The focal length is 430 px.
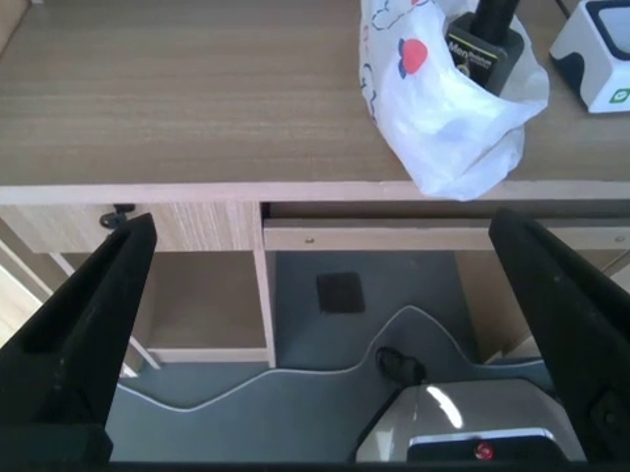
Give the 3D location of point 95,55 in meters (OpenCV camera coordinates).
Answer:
(-0.274, -0.225, 0.522)

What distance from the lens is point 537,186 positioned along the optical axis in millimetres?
454

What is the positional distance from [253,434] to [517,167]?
784mm

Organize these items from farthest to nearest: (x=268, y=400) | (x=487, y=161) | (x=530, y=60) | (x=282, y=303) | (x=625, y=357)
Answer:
(x=282, y=303), (x=268, y=400), (x=530, y=60), (x=487, y=161), (x=625, y=357)

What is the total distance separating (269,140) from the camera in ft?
1.499

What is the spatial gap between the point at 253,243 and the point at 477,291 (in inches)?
29.25

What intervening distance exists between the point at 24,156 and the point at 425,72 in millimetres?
396

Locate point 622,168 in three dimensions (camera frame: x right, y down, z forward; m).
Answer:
(0.310, -0.068, 0.466)

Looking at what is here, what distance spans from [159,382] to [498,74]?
0.930m

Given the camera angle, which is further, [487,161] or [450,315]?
[450,315]

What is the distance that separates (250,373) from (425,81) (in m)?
0.842

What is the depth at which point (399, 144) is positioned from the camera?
1.294ft

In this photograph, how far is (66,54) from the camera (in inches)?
20.48

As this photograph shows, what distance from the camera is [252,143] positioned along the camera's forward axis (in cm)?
45.3

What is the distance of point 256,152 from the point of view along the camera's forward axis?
44.6cm

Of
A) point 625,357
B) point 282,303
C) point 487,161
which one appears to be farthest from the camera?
point 282,303

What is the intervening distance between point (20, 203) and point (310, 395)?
76.5cm

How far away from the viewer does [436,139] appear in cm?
36.8

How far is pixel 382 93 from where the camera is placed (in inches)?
15.32

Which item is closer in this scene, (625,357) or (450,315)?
(625,357)

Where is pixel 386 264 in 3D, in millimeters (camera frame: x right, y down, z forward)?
(191, 78, 1207)

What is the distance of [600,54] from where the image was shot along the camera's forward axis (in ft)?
1.580
